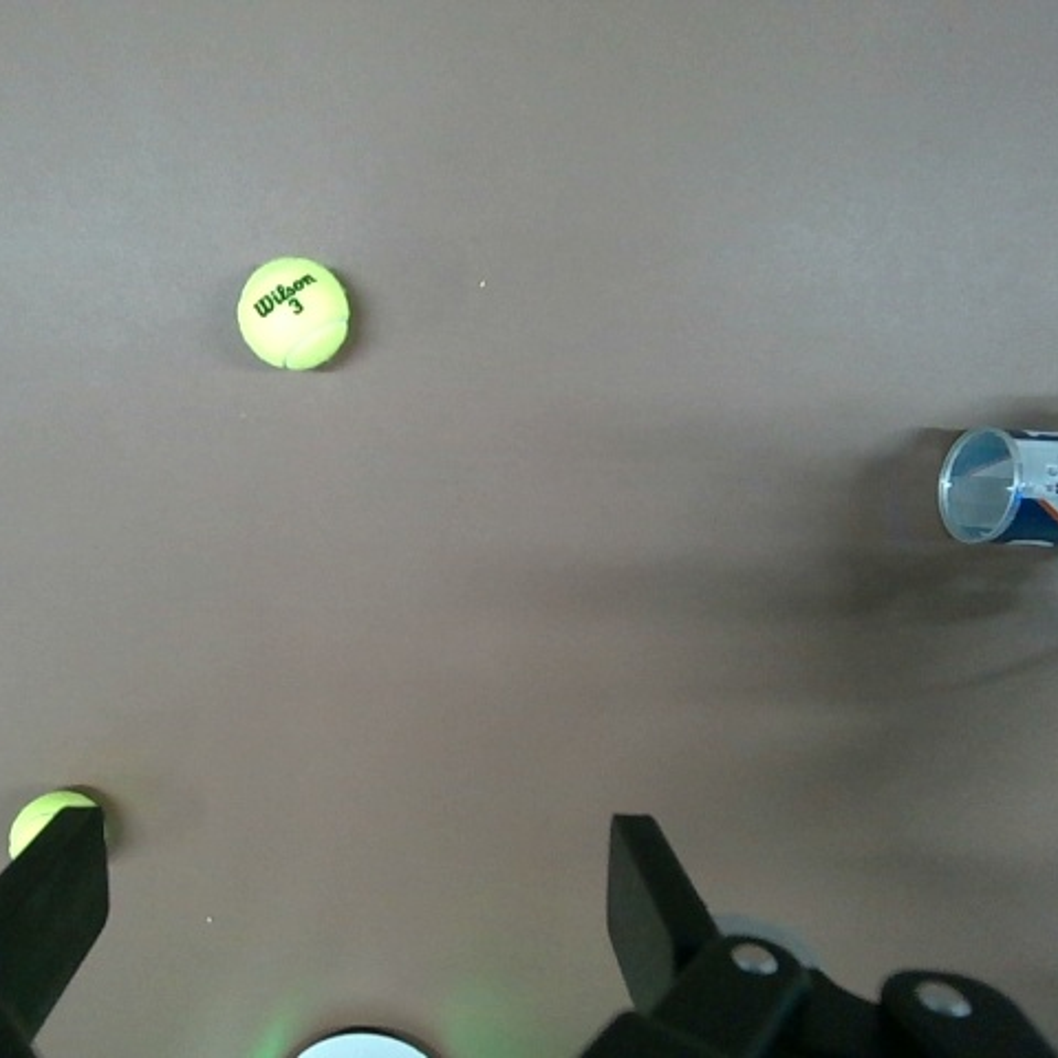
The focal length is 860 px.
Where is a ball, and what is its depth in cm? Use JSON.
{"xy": [296, 314], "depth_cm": 51.5}
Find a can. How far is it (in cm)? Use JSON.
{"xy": [1015, 486], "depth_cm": 52.1}
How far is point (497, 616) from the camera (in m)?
0.621
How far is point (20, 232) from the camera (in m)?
0.566
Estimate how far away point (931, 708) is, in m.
0.630
